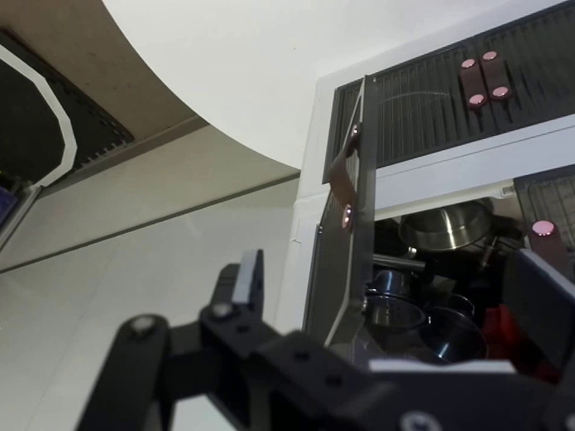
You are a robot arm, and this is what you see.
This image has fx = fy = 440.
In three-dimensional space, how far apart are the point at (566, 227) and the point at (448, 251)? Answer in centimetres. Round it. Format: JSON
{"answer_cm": 16}
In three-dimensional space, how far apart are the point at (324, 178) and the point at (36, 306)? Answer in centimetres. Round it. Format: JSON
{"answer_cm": 150}
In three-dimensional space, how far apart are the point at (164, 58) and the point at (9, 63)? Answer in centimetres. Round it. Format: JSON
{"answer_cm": 140}
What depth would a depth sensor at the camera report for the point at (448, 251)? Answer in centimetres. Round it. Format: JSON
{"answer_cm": 51}
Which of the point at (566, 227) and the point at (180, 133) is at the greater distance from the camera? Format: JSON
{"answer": "point at (180, 133)"}
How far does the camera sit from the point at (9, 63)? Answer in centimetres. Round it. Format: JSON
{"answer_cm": 175}
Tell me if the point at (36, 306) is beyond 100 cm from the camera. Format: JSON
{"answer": true}
